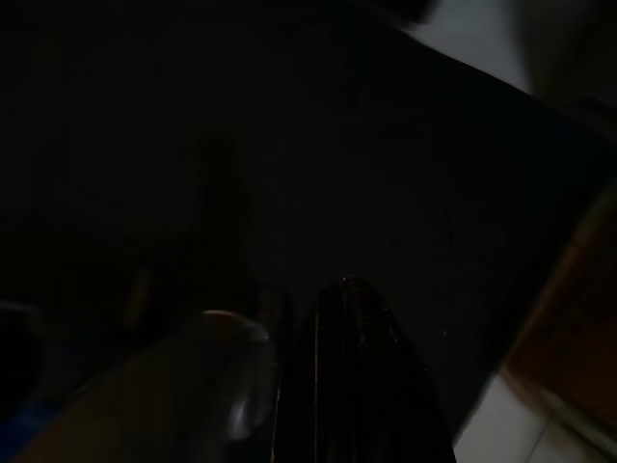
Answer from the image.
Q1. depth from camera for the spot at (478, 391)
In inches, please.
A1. 28.7 inches

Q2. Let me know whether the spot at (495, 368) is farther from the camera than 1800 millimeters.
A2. no

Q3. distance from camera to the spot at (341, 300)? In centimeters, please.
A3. 9.0 centimeters

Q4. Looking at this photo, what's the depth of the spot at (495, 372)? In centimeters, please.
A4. 73.2 centimeters

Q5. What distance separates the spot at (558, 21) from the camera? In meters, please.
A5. 0.834 meters

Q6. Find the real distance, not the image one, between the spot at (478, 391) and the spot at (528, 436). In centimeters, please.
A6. 12.1 centimeters

